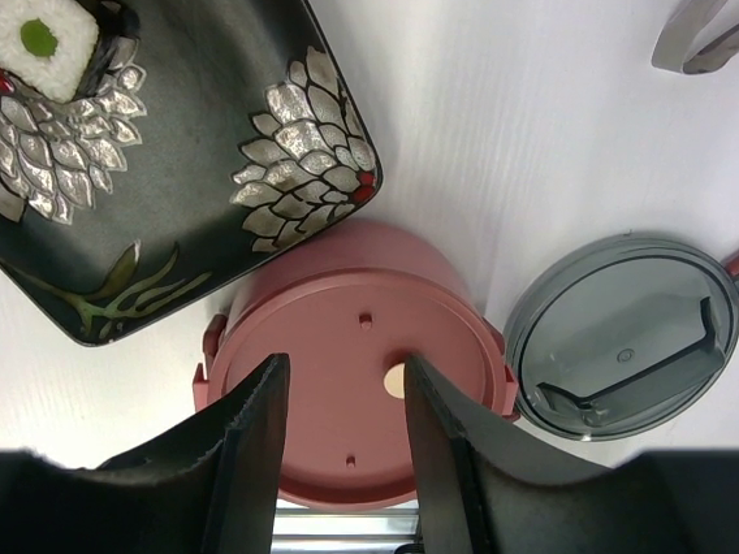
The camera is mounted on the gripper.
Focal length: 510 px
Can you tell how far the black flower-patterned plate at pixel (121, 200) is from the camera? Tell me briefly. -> 10.1 inches, roughly.
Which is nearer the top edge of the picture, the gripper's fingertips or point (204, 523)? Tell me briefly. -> The gripper's fingertips are closer to the top edge than point (204, 523).
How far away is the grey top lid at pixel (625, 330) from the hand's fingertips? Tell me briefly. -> Around 9.1 inches to the grey top lid at pixel (625, 330).
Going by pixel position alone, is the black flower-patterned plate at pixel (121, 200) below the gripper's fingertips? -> No.
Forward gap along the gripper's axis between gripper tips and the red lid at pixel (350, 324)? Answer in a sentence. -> That'd be 2.5 inches.
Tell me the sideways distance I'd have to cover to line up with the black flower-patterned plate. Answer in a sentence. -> It comes to 4.5 inches to the left.
